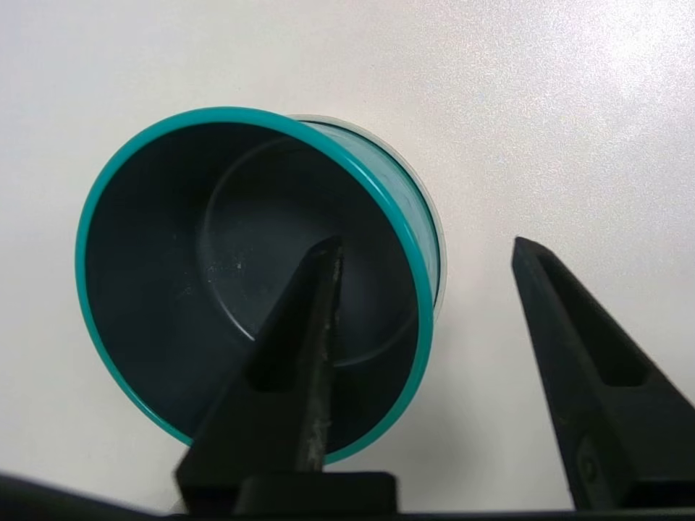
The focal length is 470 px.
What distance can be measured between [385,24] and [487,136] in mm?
71

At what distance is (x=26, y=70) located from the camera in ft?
0.89

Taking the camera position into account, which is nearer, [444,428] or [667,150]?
[667,150]

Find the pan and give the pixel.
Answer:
[182, 289]

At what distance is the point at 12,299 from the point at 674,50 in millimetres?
383

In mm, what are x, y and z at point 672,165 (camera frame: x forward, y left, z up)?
(193, -143, 42)

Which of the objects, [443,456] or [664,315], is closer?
[664,315]

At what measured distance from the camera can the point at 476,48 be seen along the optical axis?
0.21m

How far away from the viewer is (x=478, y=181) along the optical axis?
0.710 ft

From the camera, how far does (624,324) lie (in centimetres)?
20.8

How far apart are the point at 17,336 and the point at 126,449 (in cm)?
9.9

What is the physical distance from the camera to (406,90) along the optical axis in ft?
0.72

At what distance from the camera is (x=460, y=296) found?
0.23 m

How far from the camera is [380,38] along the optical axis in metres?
0.22

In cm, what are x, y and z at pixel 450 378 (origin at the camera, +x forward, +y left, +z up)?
(23.5, -5.3, -6.0)

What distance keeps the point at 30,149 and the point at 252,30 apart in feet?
0.50

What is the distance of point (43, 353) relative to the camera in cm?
30.4

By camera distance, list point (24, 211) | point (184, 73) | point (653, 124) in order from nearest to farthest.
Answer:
point (653, 124), point (184, 73), point (24, 211)
